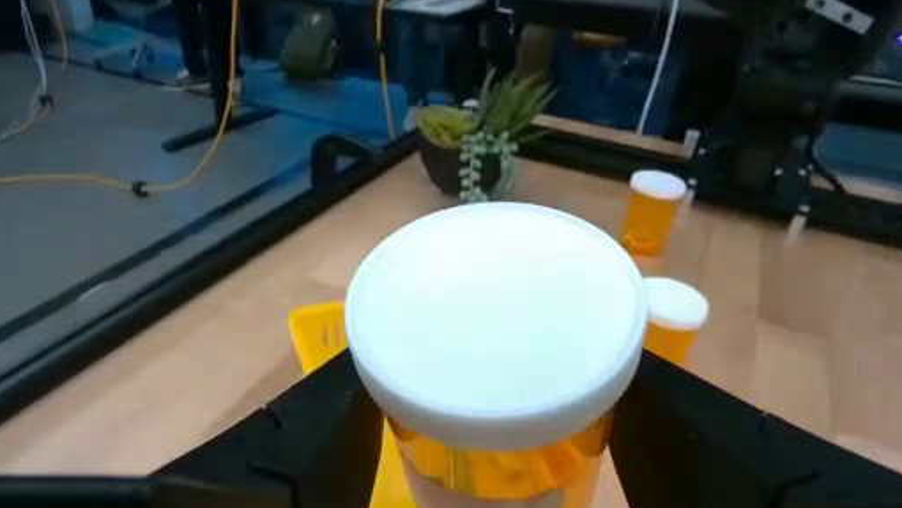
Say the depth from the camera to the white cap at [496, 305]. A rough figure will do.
It's 0.08 m away.
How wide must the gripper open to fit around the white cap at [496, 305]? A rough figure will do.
Close to 0.04 m.
